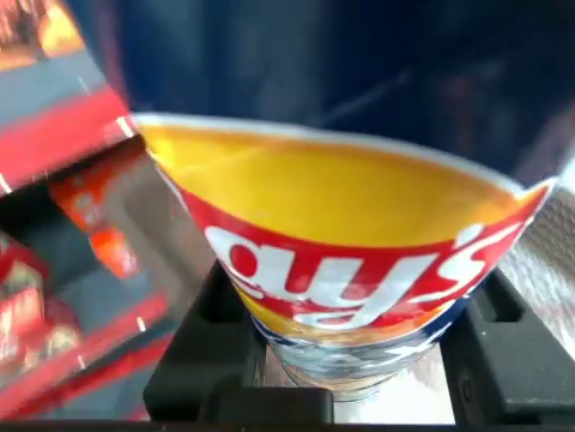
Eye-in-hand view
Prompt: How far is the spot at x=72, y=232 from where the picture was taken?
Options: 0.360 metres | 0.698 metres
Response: 0.698 metres

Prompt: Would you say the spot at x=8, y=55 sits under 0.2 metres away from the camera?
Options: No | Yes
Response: No

